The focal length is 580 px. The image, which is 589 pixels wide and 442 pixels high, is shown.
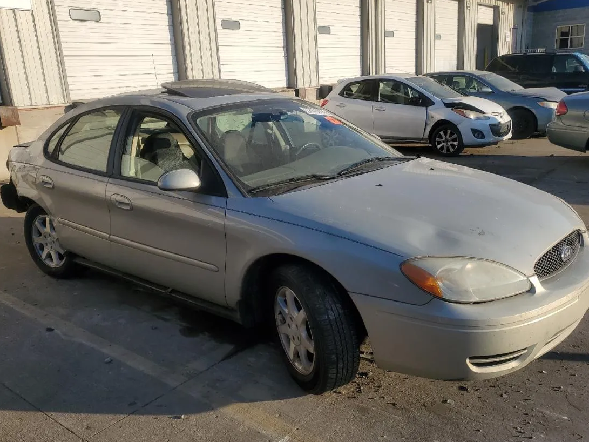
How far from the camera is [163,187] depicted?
131 inches

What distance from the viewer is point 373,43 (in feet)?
54.4

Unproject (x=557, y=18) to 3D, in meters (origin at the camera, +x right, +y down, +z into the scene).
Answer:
(13.39, -10.32, 29.17)

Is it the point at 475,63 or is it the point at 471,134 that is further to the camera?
the point at 475,63

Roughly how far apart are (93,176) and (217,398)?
193 cm

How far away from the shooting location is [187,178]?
331 cm

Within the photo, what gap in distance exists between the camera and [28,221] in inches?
199

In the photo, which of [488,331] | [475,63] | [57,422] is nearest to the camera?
[488,331]

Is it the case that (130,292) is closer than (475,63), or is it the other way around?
(130,292)

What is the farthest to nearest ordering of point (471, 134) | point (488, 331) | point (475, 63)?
point (475, 63)
point (471, 134)
point (488, 331)

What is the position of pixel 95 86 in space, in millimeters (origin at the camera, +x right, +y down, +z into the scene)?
(-3539, -2390, 10417)

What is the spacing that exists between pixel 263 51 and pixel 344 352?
11576 mm

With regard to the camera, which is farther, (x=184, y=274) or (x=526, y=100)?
(x=526, y=100)

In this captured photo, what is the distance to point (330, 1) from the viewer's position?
1515cm

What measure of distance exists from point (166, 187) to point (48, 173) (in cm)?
177

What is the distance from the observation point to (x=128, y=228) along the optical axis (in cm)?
392

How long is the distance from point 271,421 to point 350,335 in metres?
0.59

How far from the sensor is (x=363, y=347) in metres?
3.52

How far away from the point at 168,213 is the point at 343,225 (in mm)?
1268

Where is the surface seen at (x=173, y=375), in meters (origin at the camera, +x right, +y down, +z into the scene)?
(-0.71, 0.90, 3.38)

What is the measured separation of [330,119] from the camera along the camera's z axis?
13.8 ft

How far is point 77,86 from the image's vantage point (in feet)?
33.2

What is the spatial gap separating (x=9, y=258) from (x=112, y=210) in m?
2.21
